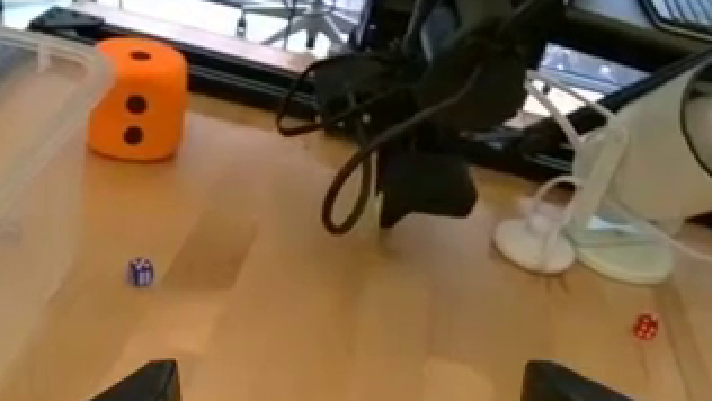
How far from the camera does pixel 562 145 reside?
0.841 meters

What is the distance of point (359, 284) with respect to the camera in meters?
0.578

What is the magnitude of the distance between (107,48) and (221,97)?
0.186 meters

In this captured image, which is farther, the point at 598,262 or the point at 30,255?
the point at 598,262

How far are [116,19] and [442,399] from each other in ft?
2.072

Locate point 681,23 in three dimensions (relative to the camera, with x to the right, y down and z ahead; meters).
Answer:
(0.536, -0.290, 1.305)

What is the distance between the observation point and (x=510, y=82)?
17.97 inches

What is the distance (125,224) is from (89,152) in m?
0.119

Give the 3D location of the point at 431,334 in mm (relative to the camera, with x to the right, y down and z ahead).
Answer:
(55, 101, 548)

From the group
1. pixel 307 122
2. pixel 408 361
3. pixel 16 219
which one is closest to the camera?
pixel 16 219

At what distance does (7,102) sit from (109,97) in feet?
0.442

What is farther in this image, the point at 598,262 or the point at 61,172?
the point at 598,262

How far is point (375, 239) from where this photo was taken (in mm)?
641

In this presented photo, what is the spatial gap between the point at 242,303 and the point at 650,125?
39.2 centimetres

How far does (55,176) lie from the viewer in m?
0.401

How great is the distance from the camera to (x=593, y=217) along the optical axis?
28.90 inches

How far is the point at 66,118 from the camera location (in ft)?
1.208

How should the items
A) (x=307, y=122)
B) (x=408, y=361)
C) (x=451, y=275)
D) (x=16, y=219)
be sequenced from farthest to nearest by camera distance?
(x=307, y=122) > (x=451, y=275) > (x=408, y=361) > (x=16, y=219)

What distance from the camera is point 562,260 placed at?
0.688 metres

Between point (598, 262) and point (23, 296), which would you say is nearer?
point (23, 296)

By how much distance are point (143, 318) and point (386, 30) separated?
1.261 feet

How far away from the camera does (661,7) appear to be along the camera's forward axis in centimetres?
135.7

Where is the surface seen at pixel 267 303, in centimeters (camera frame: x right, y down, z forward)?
(-6.6, 7.5, 52.8)
